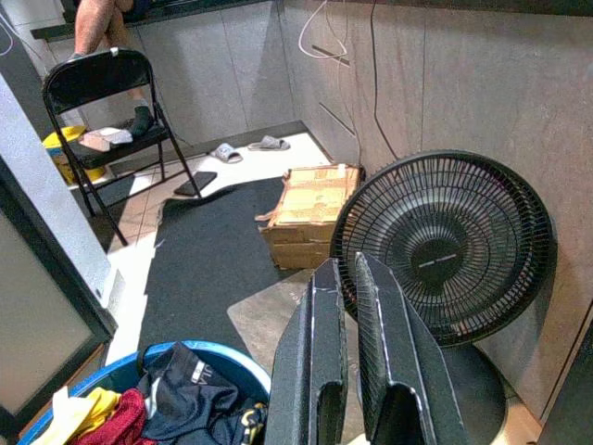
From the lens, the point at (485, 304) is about 62.5 cm away.
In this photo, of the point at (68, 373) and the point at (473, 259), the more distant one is the point at (68, 373).
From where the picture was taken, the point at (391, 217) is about 59.7 cm away.
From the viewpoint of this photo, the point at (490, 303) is 62.3 cm away.
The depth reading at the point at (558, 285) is 60.4 cm.
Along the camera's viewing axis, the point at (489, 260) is 60.0 cm out.
